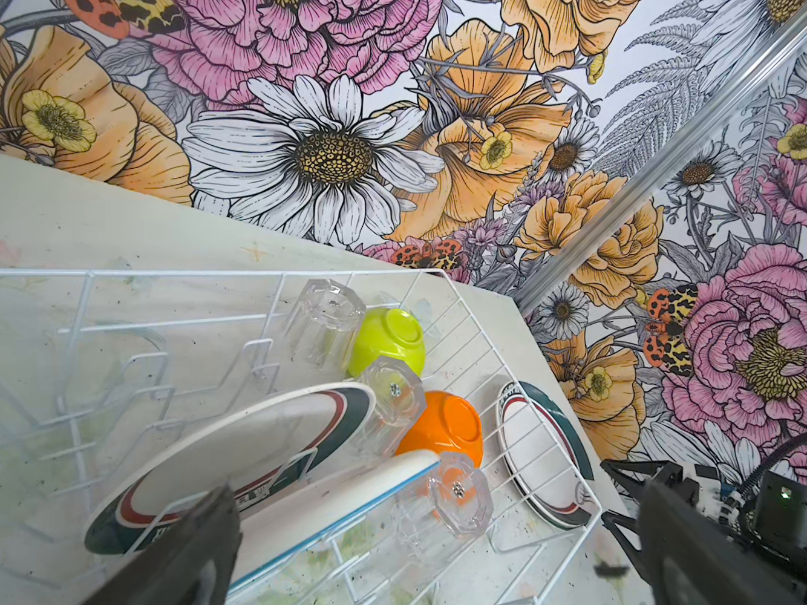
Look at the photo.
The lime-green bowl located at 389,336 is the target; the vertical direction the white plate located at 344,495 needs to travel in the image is up.
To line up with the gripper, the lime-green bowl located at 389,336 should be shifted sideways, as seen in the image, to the right.
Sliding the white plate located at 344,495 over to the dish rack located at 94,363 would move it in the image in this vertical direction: up.
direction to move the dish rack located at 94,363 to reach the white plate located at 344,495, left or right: right
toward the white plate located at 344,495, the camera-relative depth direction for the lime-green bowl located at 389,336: closer
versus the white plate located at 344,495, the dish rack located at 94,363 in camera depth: farther
